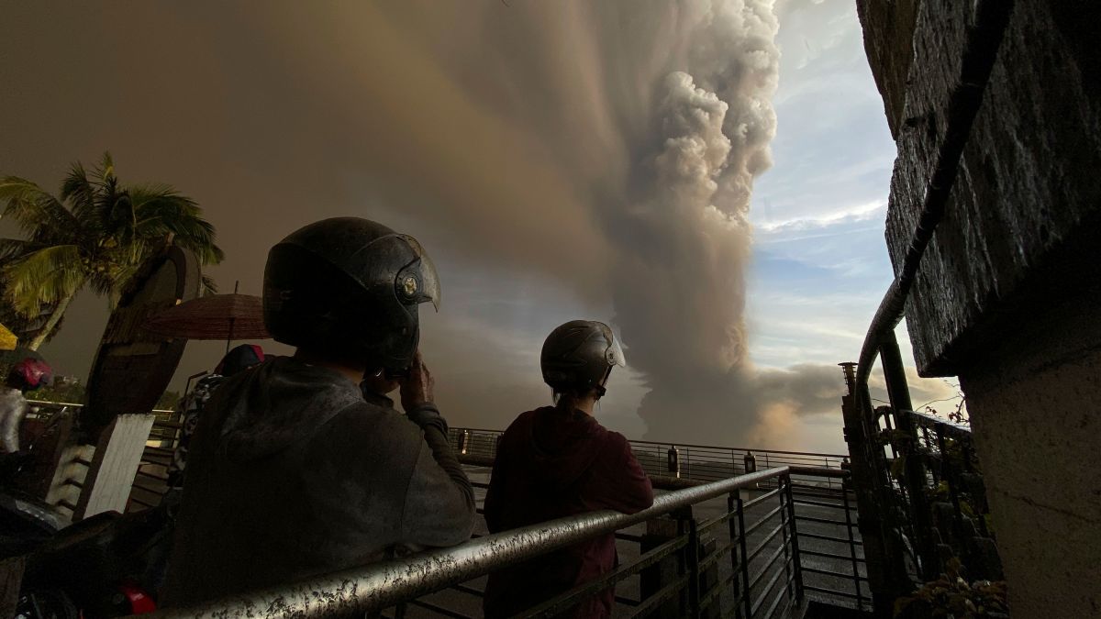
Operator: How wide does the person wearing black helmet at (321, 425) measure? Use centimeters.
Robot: Roughly 47.1 cm.
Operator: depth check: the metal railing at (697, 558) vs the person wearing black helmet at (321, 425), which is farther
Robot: The metal railing.
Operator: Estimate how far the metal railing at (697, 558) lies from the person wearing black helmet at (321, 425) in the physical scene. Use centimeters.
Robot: Roughly 136.4 cm.
